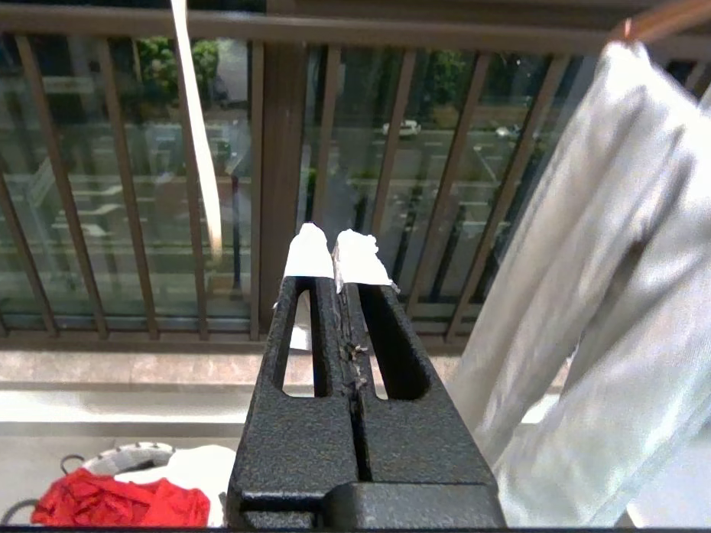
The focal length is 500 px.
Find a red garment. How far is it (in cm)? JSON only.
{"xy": [88, 501], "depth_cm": 91.8}
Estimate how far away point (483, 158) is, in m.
0.97
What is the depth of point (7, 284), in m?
1.18
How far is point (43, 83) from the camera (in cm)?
85.4
